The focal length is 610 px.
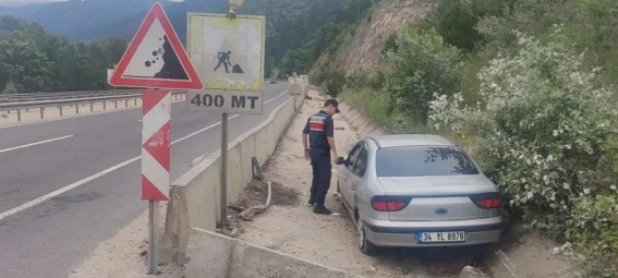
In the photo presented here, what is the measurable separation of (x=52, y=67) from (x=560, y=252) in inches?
3255

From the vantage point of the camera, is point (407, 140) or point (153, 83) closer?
point (153, 83)

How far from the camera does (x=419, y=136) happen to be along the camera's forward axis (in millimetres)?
8578

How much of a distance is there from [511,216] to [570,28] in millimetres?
8296

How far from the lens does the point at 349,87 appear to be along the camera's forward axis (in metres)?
46.3

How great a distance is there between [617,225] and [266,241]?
13.3 ft

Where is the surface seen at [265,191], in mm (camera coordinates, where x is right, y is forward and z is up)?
(-783, 10844, -940)

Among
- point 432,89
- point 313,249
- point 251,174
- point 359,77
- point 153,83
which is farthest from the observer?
point 359,77

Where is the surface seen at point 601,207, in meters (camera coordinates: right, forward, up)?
(2.44, 5.07, -0.57)

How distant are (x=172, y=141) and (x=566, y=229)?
1348cm

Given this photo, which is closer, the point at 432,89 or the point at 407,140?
the point at 407,140

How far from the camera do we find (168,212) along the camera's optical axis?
20.0 feet

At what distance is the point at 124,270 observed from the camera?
592 cm

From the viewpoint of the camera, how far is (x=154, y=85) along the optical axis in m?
5.54

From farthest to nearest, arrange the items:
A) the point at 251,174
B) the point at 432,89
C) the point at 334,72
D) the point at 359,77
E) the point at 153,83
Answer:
the point at 334,72
the point at 359,77
the point at 432,89
the point at 251,174
the point at 153,83

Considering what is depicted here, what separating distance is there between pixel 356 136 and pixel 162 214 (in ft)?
52.7

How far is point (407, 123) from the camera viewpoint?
1573cm

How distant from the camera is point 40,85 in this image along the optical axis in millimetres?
74510

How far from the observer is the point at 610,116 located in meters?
6.49

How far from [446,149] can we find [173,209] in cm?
374

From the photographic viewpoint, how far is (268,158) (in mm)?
14470

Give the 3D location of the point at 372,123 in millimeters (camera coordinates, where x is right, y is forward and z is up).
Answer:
(2517, 24164, 606)
